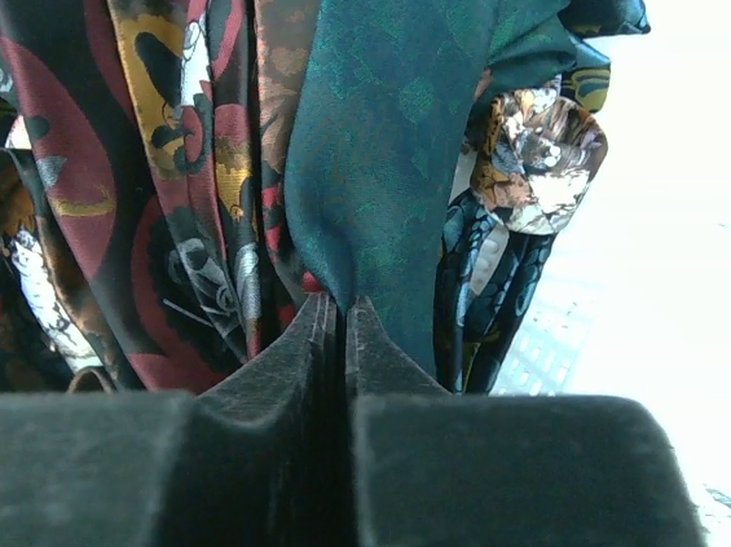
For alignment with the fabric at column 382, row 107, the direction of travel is right.
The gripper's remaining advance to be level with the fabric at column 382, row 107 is 0.038 meters.
